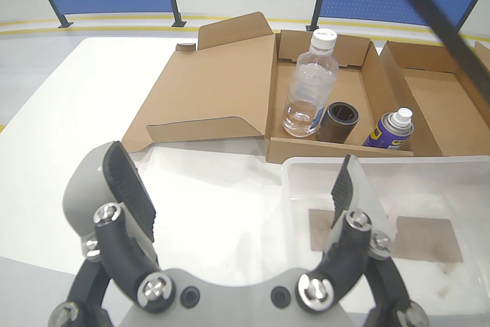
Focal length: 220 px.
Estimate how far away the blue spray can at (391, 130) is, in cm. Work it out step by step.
True size ≈ 6.4 cm
Opposite edges: (380, 148), (407, 108)
Apparent size = √((407 − 380)² + (148 − 108)²) = 48 px
Distance = focal length × true size / apparent size = 220 × 6.4 / 48 = 29.3 cm
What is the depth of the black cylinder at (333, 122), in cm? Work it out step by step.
True size ≈ 4.8 cm
Opposite edges: (323, 118), (352, 130)
Apparent size = √((352 − 323)² + (130 − 118)²) = 31 px
Distance = focal length × true size / apparent size = 220 × 4.8 / 31 = 34.1 cm
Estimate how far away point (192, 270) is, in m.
0.278
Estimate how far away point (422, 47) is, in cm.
46.8
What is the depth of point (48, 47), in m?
2.314
